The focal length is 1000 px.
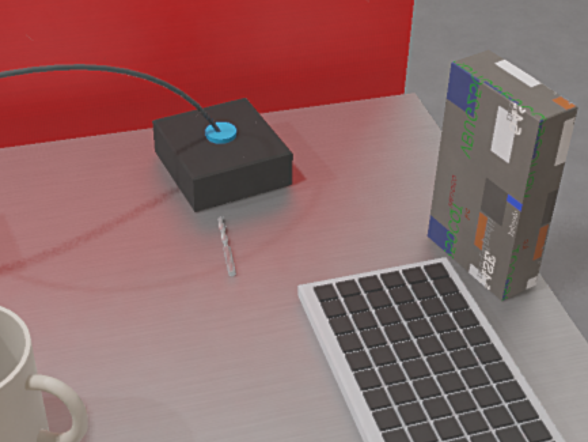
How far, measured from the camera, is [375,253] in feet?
2.813

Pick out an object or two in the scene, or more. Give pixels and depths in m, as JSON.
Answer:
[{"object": "box", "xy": [499, 172], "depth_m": 0.762}]

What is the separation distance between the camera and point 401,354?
0.744m

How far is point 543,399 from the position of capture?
0.736 m

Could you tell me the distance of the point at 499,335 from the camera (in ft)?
2.577

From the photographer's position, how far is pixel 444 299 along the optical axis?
31.12 inches

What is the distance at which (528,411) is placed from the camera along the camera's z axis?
705mm

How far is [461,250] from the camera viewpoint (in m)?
0.839
